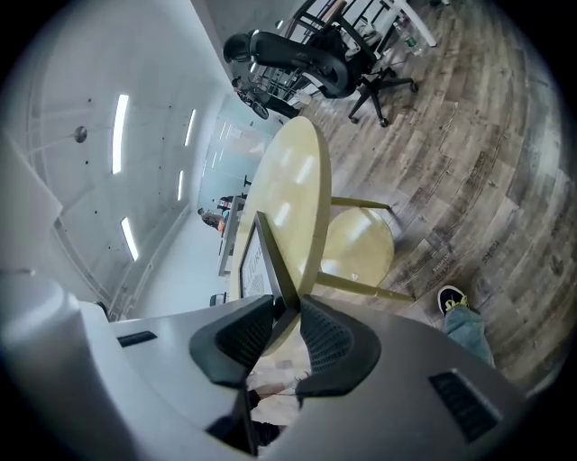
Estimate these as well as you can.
How distant is the surface at (370, 205) from the surface at (402, 227) (feet)?

About 0.7 ft.

please estimate depth for the surface at (251, 131)
Answer in feet.

Estimated at 14.6 ft.

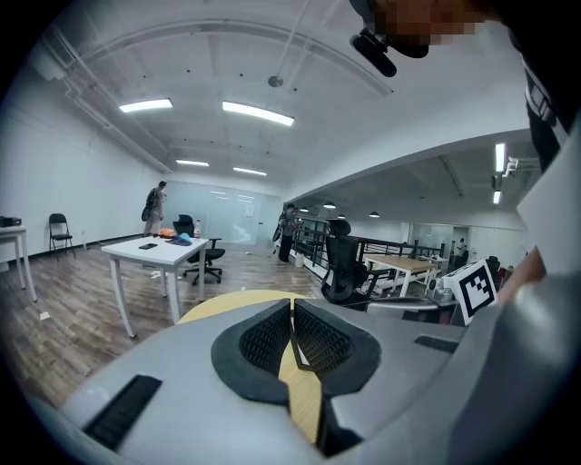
How distant is the surface at (270, 268) from the surface at (207, 206) (feet)?

About 13.1 ft.

please estimate depth for the surface at (207, 206)
Answer in feet.

Estimated at 16.5 ft.

